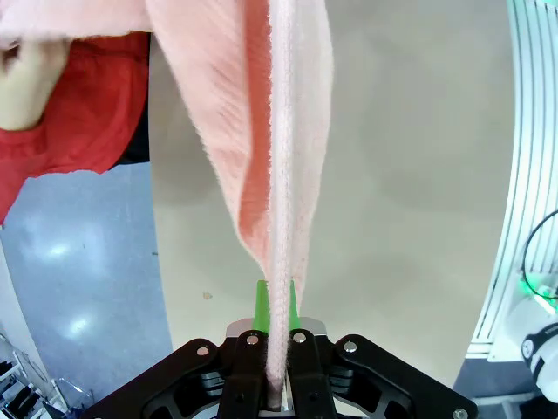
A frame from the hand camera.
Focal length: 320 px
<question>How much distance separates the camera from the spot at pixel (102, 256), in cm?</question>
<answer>Approximately 181.3cm</answer>
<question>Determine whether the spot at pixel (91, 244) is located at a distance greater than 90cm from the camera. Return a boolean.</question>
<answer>True</answer>
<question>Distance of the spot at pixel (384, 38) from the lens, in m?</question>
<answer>Approximately 0.389m</answer>
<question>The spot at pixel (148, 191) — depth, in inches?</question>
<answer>Approximately 62.4in</answer>
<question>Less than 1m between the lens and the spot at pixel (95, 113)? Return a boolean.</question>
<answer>True</answer>
